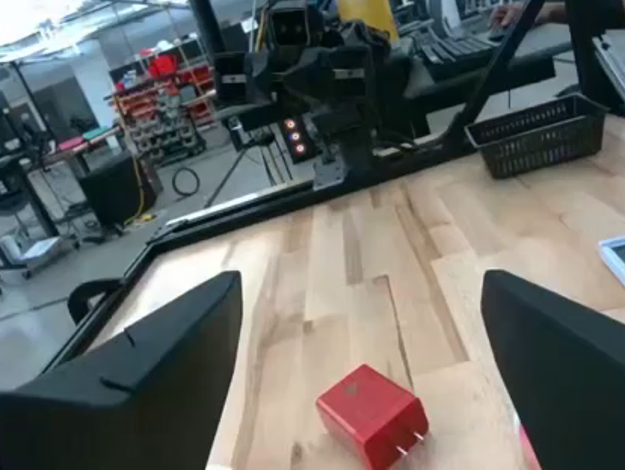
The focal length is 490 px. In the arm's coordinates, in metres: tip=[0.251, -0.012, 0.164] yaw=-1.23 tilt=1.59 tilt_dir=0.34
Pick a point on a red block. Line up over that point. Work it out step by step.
Red block: pixel (372, 413)
Going straight down, the gripper lands: below the picture
Offset right in the picture ≈ -0.035 m
Offset up in the picture ≈ 0.134 m
Picture right, in the arm's axes = (cos(yaw), sin(yaw)) = (cos(-1.23), sin(-1.23)) = (0.334, -0.942)
Picture up, in the arm's axes = (-sin(yaw), cos(yaw)) = (0.942, 0.334)
Move = offset right · picture right + offset up · picture up = -0.035 · (0.334, -0.942) + 0.134 · (0.942, 0.334) = (0.115, 0.078) m
Goal = tip + move = (0.251, -0.012) + (0.115, 0.078) = (0.366, 0.066) m
Distance to move = √(0.115² + 0.078²) = 0.139 m
Lined up to begin with (within 0.02 m)? 0.139 ≥ 0.02, so no
